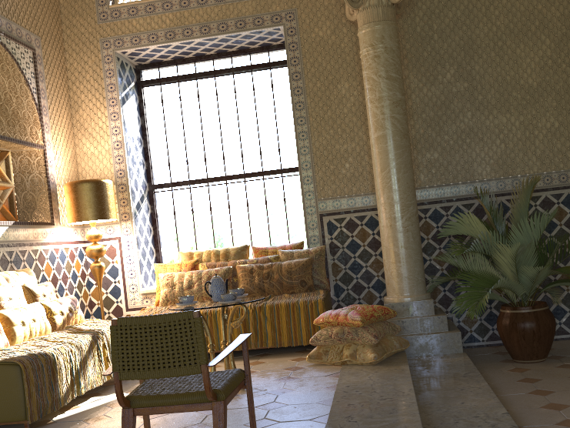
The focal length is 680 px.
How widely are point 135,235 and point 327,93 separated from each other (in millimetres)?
3867

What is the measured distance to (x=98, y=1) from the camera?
11333 mm

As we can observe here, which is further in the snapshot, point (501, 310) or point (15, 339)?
point (501, 310)

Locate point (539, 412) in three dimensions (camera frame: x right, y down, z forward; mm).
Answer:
(2521, 1961, 6673)

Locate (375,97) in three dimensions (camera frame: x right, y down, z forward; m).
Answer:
(1.30, -1.66, 9.80)

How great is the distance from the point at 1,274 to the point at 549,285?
23.1ft

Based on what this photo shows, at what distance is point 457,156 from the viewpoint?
10503 mm

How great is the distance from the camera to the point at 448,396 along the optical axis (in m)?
6.93

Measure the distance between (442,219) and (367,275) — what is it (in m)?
1.45

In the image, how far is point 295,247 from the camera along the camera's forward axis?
10642 millimetres

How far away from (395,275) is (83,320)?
435 centimetres

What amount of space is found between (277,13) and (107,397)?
643 centimetres

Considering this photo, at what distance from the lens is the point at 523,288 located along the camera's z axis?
8511 mm

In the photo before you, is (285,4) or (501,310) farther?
(285,4)

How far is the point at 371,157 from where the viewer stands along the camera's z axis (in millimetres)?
10669

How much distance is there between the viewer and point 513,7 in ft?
34.3

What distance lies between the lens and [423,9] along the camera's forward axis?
34.8 feet

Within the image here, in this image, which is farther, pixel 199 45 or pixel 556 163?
pixel 199 45

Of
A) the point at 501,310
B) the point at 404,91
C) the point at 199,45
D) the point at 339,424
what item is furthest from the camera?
the point at 199,45

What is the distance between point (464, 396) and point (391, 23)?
5.47m

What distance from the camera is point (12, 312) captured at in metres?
7.49

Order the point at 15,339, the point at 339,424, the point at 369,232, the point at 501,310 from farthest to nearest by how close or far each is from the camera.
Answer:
the point at 369,232 > the point at 501,310 > the point at 15,339 > the point at 339,424

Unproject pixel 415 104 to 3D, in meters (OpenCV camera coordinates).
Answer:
(2.01, -1.69, 10.61)
